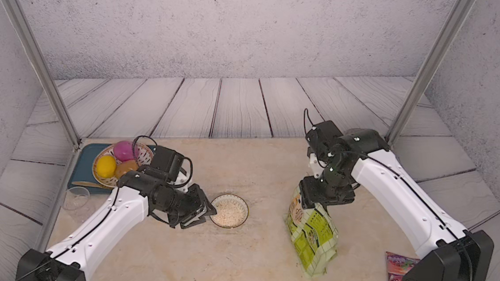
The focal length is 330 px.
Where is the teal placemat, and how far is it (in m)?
(81, 171), 1.137 m
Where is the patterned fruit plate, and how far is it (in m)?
(145, 150), 1.162 m
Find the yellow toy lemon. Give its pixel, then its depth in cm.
(106, 164), 109.4 cm
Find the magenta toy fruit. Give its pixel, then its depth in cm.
(123, 150), 111.7 cm
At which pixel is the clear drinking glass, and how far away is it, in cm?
(74, 198), 103.0 cm
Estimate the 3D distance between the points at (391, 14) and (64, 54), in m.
0.947
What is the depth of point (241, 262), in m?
0.928
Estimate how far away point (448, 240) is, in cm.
46.2
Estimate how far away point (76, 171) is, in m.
1.134
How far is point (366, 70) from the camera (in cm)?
106.4
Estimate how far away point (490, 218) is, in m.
0.834
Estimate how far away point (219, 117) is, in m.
1.198
